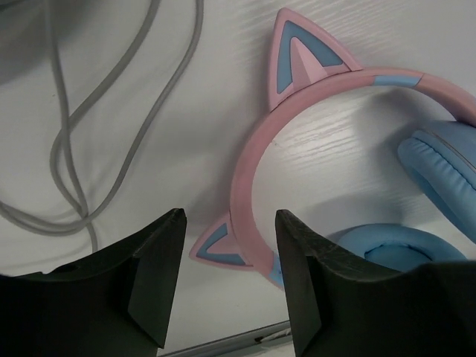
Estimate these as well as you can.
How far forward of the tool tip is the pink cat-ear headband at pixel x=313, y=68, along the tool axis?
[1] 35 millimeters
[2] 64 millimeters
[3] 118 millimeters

[2]

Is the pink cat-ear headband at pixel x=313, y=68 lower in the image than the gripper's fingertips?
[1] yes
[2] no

[2]

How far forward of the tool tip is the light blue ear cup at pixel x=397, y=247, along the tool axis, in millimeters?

15 millimeters

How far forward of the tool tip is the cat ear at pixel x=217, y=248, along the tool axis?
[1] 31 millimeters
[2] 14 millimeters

[2]

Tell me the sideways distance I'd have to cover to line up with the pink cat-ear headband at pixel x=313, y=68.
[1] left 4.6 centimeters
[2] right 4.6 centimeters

[2]

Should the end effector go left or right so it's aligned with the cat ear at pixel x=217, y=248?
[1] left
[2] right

[1]

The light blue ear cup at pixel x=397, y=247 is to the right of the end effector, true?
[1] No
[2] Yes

[2]

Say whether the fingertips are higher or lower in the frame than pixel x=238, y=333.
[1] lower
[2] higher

[2]

